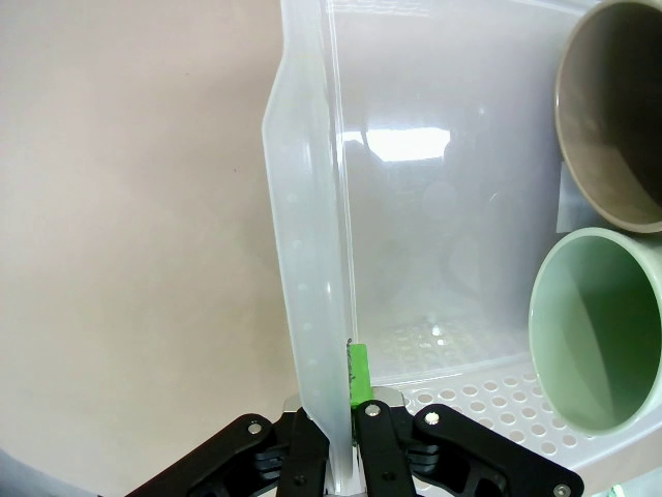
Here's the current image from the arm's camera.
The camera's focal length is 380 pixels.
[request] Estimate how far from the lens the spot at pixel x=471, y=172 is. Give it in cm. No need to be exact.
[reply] Roughly 18 centimeters.
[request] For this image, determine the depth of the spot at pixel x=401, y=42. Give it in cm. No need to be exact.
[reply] Maybe 15 centimeters.
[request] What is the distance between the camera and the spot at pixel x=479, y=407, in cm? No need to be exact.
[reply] Roughly 19 centimeters from the viewpoint.
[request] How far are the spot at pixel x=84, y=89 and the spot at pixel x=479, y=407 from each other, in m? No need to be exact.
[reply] ~0.28 meters
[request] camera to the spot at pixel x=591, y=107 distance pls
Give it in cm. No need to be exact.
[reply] It's about 15 centimeters away.
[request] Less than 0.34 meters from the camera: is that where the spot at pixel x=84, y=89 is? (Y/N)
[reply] Y.
